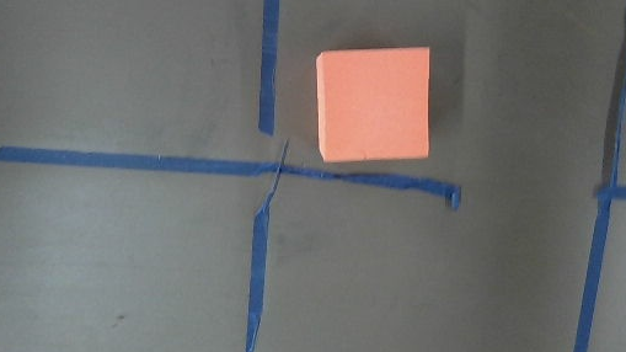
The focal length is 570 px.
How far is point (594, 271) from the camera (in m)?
0.41
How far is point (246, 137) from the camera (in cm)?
38.1
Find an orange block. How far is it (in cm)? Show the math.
Location: (372, 89)
Opposite edges: (372, 50), (376, 158)
Apparent size = √((376 − 372)² + (158 − 50)²) = 108 px
Physical size ≈ 6.0 cm
Depth = focal length × physical size / apparent size = 570 × 6.0 / 108 = 31.7 cm
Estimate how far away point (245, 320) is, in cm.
40.3
